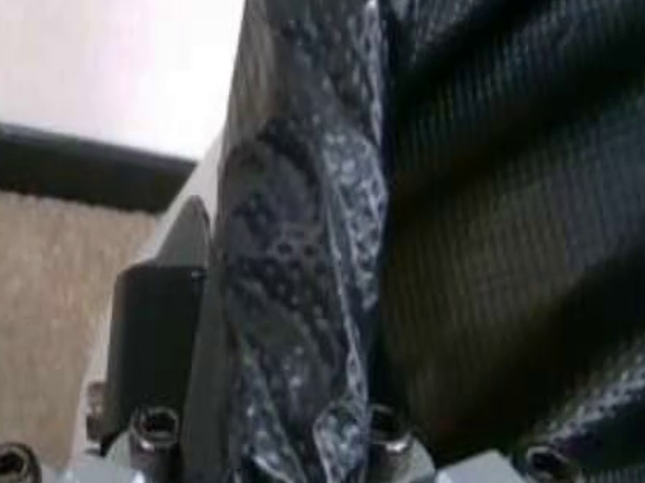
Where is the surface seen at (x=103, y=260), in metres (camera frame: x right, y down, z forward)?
(-0.179, 0.012, 0.604)

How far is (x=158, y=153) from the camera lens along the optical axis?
618 mm

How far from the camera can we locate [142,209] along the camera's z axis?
646 millimetres

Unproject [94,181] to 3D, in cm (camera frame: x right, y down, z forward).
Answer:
(-18.7, -3.7, 60.4)

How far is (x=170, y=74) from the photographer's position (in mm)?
562

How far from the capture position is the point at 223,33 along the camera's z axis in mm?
554

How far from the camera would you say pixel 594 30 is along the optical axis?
14.8cm

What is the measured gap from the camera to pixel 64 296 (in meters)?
0.570

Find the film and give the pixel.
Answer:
(279, 449)

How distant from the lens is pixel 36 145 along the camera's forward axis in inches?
21.98

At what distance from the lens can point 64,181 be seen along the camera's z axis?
59.1 cm
